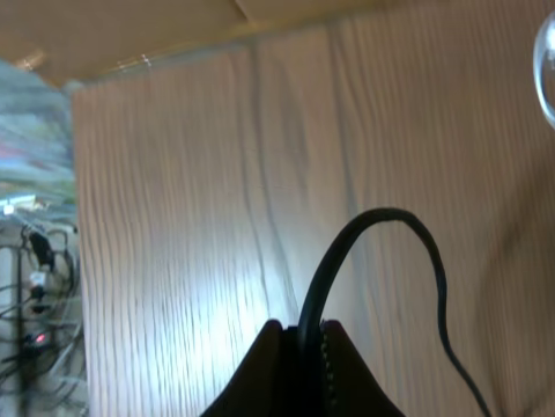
pixel (269, 176) depth (from camera): 30.9cm
pixel (152, 240) depth (from camera): 34.0cm
pixel (317, 129) depth (from camera): 29.9cm
